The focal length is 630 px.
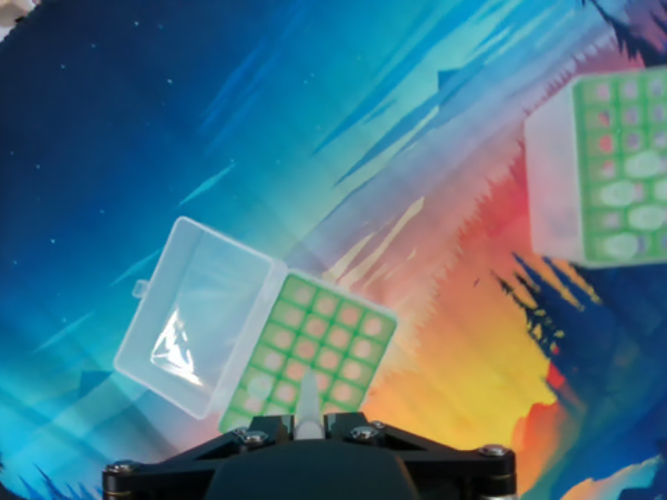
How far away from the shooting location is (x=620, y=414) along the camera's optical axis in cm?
56.9

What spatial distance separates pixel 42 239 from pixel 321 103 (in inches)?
11.14

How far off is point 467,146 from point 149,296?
0.302 metres

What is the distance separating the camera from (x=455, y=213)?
1.852 ft

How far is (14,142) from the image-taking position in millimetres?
566

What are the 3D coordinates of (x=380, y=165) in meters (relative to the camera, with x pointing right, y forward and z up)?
(0.042, 0.564, 0.075)

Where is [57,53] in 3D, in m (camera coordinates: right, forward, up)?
(-0.249, 0.564, 0.177)

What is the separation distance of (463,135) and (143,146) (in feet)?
0.941

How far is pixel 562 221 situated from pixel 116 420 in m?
0.421

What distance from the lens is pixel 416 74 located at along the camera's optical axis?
561mm

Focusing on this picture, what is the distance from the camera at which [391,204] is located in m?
0.565

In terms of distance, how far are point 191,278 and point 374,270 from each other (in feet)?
0.540

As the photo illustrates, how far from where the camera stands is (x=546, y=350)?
0.568 metres

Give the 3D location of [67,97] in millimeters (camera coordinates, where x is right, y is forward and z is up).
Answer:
(-241, 565, 138)

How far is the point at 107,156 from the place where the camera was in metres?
0.566

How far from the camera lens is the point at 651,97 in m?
0.424

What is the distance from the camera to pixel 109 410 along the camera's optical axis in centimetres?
57.0

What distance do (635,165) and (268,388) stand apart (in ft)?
0.941
